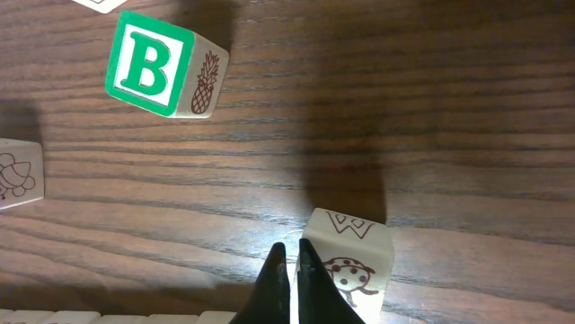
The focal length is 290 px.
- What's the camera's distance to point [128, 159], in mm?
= 142
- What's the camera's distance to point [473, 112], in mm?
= 109
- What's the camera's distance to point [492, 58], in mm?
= 105
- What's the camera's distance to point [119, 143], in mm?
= 142
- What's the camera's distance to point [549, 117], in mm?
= 104
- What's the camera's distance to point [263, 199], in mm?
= 130
